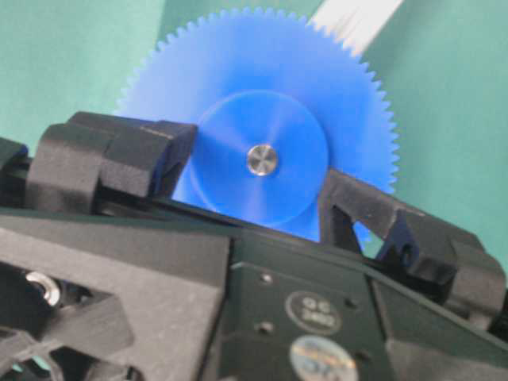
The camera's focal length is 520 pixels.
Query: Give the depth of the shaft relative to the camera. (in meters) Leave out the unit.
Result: 0.183
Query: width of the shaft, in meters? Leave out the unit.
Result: 0.011
